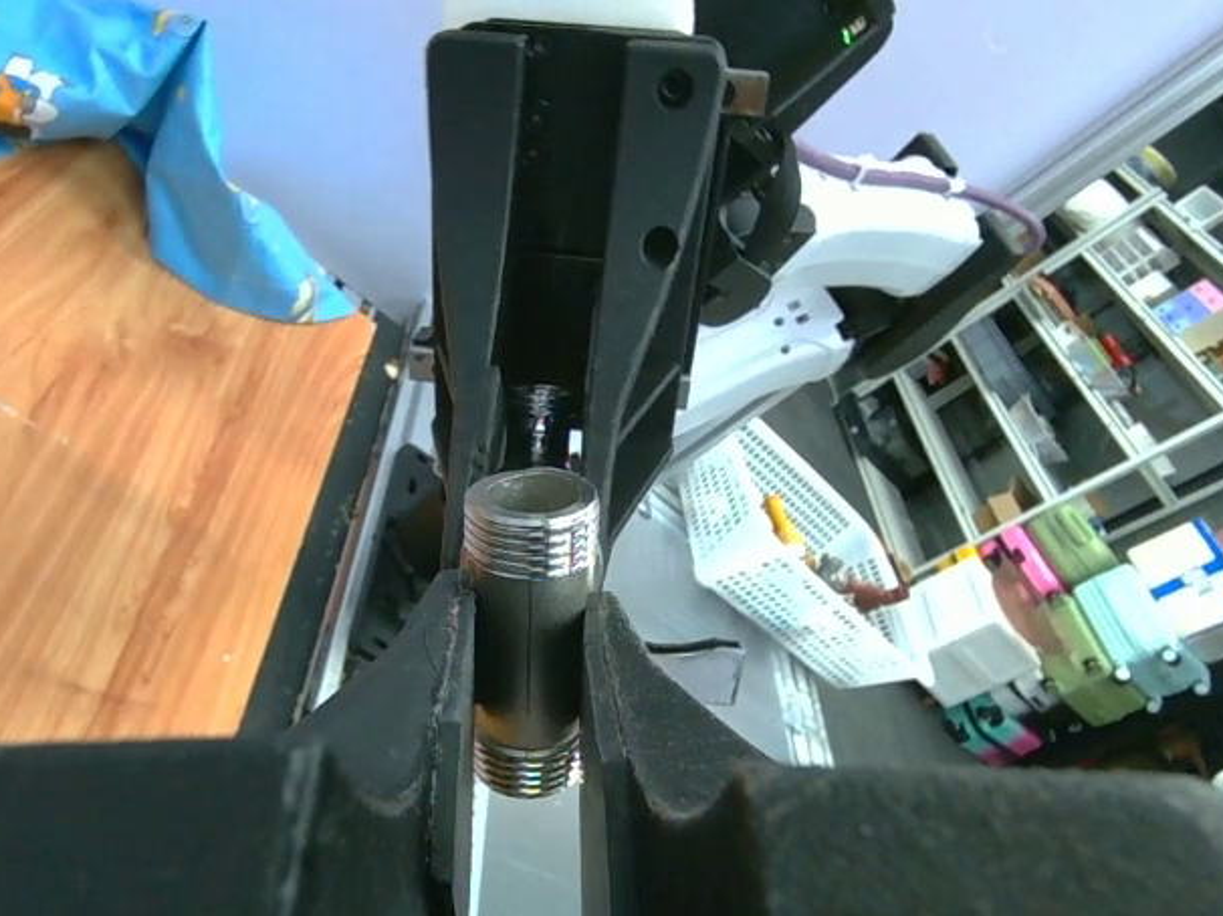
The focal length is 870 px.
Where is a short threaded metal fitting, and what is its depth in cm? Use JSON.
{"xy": [527, 608], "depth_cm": 12.4}
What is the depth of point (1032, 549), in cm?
394.5
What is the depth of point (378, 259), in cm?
80.7
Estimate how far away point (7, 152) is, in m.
0.547
